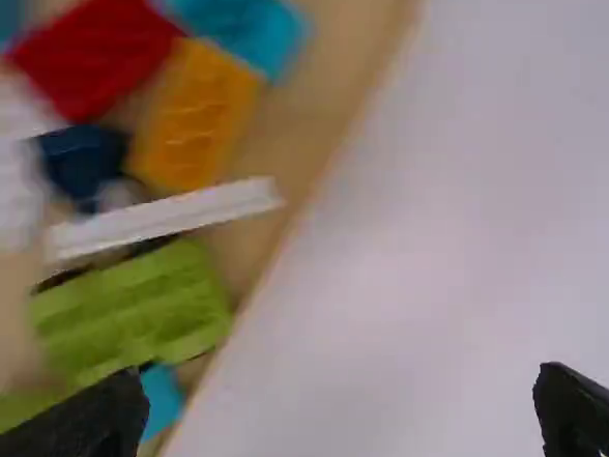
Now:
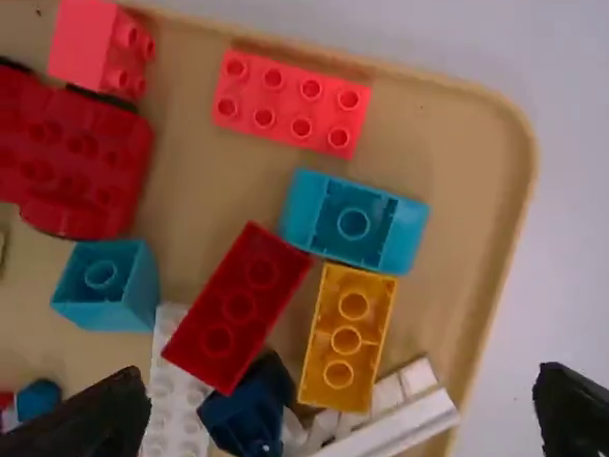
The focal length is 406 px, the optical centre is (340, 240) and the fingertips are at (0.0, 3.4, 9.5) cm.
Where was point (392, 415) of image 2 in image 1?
[211, 188]
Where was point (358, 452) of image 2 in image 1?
[175, 214]
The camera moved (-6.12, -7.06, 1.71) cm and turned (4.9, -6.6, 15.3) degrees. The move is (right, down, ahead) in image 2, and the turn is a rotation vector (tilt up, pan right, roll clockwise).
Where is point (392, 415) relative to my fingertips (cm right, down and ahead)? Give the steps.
In image 1: (211, 188)
Lens distortion: small
Without the rotation = (211, 188) rotated by (-4.9, 6.6, -15.3) degrees = (257, 252)
Shift in y = 252 - 415 = -163 px
Pixels from centre = 252 - 240 = 12 px
Depth = (focal length * move down - pixels from centre * move ahead) / shift = (406 * (-7.06) - 12 * 1.71) / (-163) = (-2866.36 - 20.52) / (-163) = -2886.88 / (-163) = 17.7 cm
Right of the camera = (x - centre x) * depth / focal length = (392 - 340) * 17.7 / 406 = 2.3 cm
Down from the camera = (y - centre y) * depth / focal length = (415 - 240) * 17.7 / 406 = 7.6 cm
From the fingertips = (right, down, depth) - fingertips = (2.3, 7.6, 17.7) - (0.0, 3.4, 9.5) = (2.3, 4.2, 8.2) cm
Between the fingers? no
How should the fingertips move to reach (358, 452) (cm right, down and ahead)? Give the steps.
In image 1: (175, 214)
Lens distortion: small
Without the rotation = (175, 214) rotated by (-4.9, 6.6, -15.3) degrees = (230, 285)
Shift in y = 285 - 452 = -167 px
Pixels from centre = 285 - 240 = 45 px
Depth = (focal length * move down - pixels from centre * move ahead) / shift = (406 * (-7.06) - 45 * 1.71) / (-167) = (-2866.36 - 76.95) / (-167) = -2943.31 / (-167) = 17.6 cm
Right of the camera = (x - centre x) * depth / focal length = (358 - 340) * 17.6 / 406 = 0.8 cm
Down from the camera = (y - centre y) * depth / focal length = (452 - 240) * 17.6 / 406 = 9.2 cm
From the fingertips = (right, down, depth) - fingertips = (0.8, 9.2, 17.6) - (0.0, 3.4, 9.5) = (0.8, 5.8, 8.1) cm
Between the fingers? no
